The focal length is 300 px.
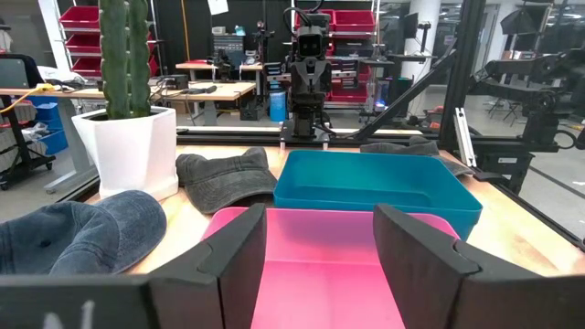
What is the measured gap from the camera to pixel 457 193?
404 mm

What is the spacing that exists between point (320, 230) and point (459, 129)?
1.774ft

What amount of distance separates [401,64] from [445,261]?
4.768 m

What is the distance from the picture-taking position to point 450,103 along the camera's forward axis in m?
0.723

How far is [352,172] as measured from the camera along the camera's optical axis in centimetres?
52.5

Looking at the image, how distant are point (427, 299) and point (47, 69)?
3.066m

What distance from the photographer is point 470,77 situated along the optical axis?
0.708 meters

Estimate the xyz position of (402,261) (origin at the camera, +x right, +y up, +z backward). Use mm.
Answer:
(30, -27, -83)

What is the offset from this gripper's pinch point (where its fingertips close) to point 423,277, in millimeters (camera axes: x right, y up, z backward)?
(22, -8, 37)

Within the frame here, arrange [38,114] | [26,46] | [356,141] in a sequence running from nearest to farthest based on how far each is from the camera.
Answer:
[356,141]
[38,114]
[26,46]

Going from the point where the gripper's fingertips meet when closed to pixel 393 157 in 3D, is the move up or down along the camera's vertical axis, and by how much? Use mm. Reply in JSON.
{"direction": "up", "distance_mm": 36}

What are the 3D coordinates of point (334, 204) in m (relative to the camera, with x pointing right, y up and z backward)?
(0.047, -0.044, -0.353)

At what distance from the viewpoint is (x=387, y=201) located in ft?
1.615

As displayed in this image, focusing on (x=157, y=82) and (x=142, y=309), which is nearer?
(x=142, y=309)

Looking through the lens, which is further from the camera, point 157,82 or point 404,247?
point 157,82

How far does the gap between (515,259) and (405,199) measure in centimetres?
16.9

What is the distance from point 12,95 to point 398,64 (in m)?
4.278

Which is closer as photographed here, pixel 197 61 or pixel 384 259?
pixel 384 259

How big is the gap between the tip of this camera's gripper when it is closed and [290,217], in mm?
234

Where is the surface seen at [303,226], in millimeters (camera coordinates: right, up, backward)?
(10, -68, -344)

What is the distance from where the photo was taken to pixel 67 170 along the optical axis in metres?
2.790

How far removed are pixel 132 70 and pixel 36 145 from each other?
10.608 feet

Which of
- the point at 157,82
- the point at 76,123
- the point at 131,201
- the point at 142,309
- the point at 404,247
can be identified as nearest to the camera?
the point at 142,309

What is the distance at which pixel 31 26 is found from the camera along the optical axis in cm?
383.4

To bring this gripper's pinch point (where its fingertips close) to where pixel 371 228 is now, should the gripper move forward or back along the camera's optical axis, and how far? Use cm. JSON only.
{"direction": "forward", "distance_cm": 23.0}

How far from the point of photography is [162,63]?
4270 mm

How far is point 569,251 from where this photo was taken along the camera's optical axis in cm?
38.5
